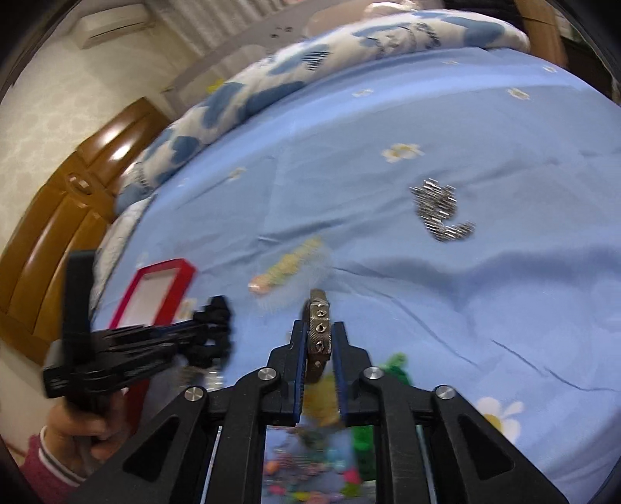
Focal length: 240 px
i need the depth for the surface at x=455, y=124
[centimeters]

24.4 centimeters

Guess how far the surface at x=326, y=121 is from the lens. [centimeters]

40.3 centimeters

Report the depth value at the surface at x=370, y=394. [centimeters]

7.0 centimeters

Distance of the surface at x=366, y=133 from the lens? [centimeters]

31.4 centimeters

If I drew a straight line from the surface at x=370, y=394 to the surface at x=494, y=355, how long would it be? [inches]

3.7 inches

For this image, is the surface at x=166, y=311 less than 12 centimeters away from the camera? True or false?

False

